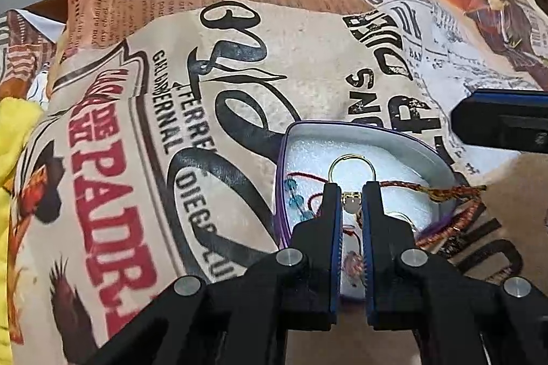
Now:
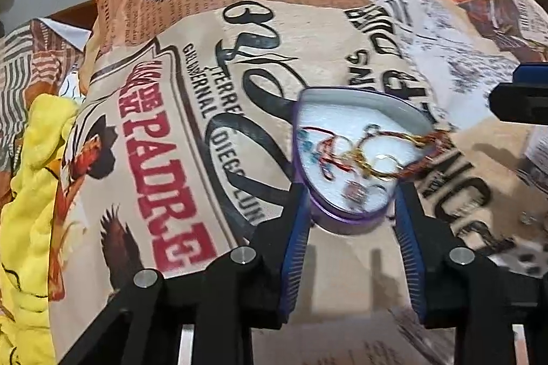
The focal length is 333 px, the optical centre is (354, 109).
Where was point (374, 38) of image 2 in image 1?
[379, 53]
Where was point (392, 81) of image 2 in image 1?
[402, 110]
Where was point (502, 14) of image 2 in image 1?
[513, 27]
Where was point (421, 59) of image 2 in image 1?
[432, 80]
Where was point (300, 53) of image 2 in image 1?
[289, 69]
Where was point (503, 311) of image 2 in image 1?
on the gripper
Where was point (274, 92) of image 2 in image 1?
[255, 121]
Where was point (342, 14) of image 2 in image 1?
[340, 21]
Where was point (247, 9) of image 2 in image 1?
[228, 11]
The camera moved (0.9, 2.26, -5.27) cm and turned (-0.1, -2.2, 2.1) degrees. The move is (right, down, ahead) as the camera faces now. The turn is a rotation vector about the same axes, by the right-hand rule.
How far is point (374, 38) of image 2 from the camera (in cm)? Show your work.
Match in image 1: (379, 53)
Lens distortion: small
Without the rotation = (379, 53) rotated by (0.1, 2.2, -2.1) degrees = (390, 51)
Disparity in x = 390 − 374 = 16 px
Pixels from centre = 390 − 354 = 36 px
Depth = (focal length × move right − pixels from centre × move ahead) / disparity = (333 × 0.9 − 36 × (-5.27)) / 16 = (299.7 − (-189.72)) / 16 = 489.42 / 16 = 30.6 cm
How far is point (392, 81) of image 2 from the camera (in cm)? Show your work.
Match in image 1: (402, 110)
Lens distortion: small
Without the rotation = (402, 110) rotated by (0.1, 2.2, -2.1) degrees = (415, 107)
Disparity in y = 107 − 81 = 26 px
Pixels from centre = 107 − 109 = -2 px
Depth = (focal length × move down − pixels from centre × move ahead) / disparity = (333 × 2.26 − (-2) × (-5.27)) / 26 = (752.58 − 10.54) / 26 = 742.04 / 26 = 28.5 cm
